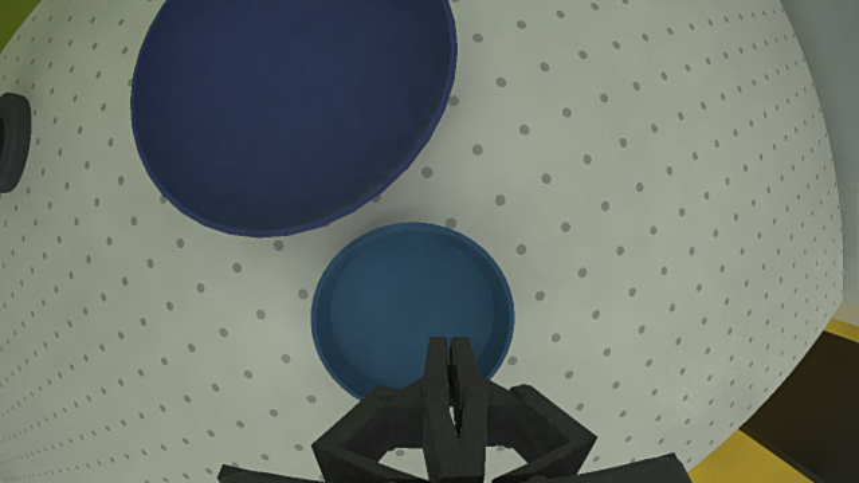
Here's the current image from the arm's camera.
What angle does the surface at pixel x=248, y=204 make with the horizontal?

Approx. 50°

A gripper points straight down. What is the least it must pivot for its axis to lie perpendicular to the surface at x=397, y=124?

Approx. 43°

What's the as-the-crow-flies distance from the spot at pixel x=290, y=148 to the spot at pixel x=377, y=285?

Approx. 0.086 metres

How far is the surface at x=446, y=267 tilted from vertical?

Approx. 90°

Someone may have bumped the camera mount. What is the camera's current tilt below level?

Approx. 83°

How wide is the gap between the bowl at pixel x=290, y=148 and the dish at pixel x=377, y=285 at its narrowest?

Approx. 0.019 metres

